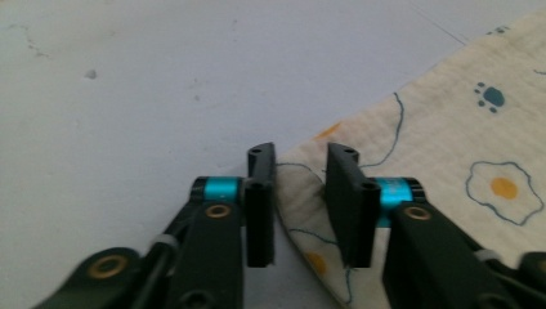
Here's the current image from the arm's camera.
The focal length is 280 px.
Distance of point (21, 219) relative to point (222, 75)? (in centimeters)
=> Roughly 10.3 cm in a straight line.
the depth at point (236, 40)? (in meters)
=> Roughly 0.158 m from the viewpoint.
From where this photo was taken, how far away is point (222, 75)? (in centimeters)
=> About 14.4 cm from the camera.
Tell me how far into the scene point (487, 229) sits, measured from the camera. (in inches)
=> The camera is 4.0 in from point (487, 229).
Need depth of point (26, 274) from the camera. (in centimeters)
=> Approximately 9.5 cm.
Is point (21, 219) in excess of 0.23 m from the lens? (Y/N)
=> N
